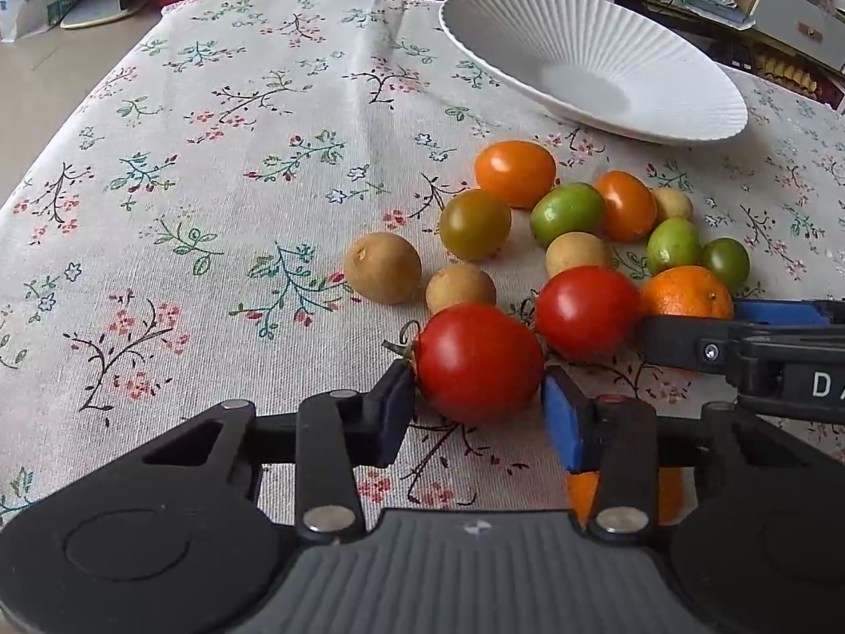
Teleop here, how wide is the red tomato so I can set the jaws?
Options: 4 cm | 8 cm
Answer:
4 cm
Guess how far the red tomato is from the lens.
Options: 14 cm | 3 cm | 6 cm | 28 cm
Answer:
14 cm
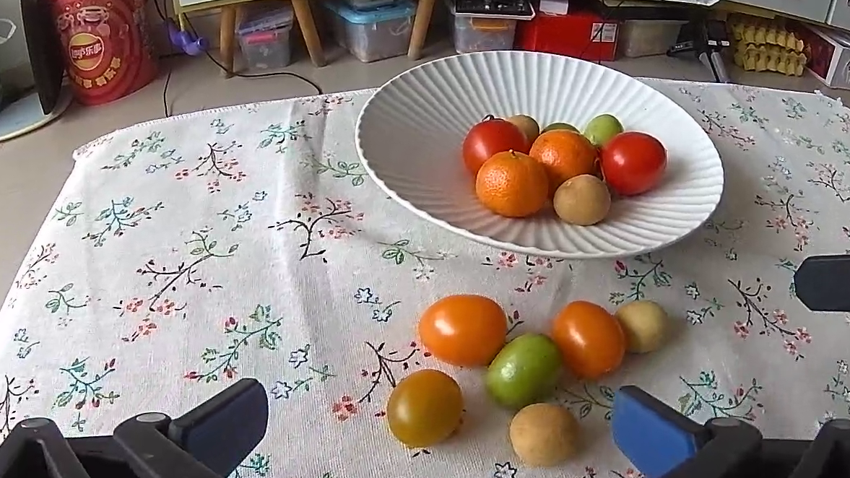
Teleop here, how wide is the yellow-orange tomato at <424, 406> so I can set the jaws? A rough figure will do.
Answer:
3 cm
Guess how far the green fruit at <523, 370> is from the lens.
Options: 20 cm | 10 cm
Answer:
20 cm
